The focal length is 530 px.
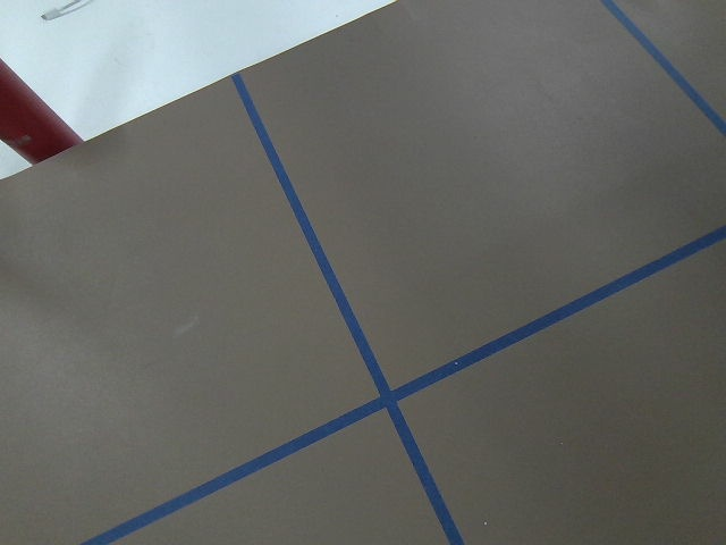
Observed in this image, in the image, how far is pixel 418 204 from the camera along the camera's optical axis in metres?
0.510

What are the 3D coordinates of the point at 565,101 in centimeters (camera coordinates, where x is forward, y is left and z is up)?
(53.2, -20.4, 17.5)

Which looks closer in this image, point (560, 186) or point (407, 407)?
point (407, 407)

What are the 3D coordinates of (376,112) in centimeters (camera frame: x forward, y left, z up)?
(55.2, -1.4, 16.9)

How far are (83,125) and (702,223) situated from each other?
0.731m

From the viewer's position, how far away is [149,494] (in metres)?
0.446

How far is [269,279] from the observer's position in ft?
1.644

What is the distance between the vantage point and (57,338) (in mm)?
504

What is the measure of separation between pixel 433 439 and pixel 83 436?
0.310m

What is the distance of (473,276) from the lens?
48.0 cm

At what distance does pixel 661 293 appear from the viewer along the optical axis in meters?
0.455

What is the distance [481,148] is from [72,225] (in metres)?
0.427

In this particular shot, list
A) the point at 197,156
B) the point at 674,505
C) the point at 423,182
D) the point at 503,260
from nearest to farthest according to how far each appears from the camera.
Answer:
the point at 674,505, the point at 503,260, the point at 423,182, the point at 197,156

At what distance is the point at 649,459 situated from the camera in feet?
1.354

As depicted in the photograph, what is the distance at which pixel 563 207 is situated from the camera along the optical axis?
49.3cm

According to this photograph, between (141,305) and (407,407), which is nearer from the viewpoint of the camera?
(407,407)

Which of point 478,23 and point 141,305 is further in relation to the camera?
point 478,23

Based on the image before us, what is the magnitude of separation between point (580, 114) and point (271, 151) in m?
0.314

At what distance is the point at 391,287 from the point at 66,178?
1.224ft

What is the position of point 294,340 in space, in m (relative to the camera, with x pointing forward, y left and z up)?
(0.478, 0.062, -0.059)

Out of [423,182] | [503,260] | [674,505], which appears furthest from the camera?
[423,182]

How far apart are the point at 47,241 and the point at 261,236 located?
0.745 feet

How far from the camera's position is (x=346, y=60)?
1.899 feet
